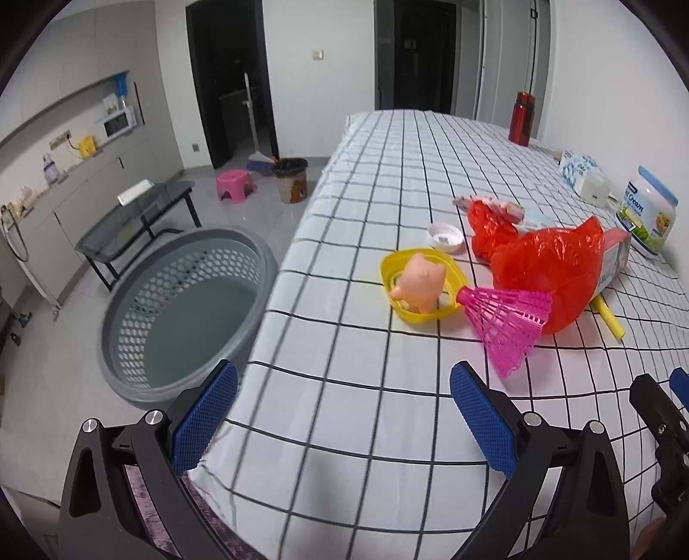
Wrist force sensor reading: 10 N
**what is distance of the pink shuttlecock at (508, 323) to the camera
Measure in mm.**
151 millimeters

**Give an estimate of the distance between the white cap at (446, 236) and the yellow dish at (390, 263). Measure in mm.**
92 millimeters

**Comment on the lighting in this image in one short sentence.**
The room is brightly and fairly evenly lit.

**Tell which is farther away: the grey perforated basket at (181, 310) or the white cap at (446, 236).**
the grey perforated basket

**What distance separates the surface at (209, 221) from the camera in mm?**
1729 millimeters

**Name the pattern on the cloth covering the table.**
Dark grid lines on white

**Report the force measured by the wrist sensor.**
The wrist force sensor reads 10 N.

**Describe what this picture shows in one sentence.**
A wide-angle view from a gripper shows a cloth-covered table holding a small pink pig figure, a yellow dish, a red plastic bag and other items, with a large round basket on the floor to the left.

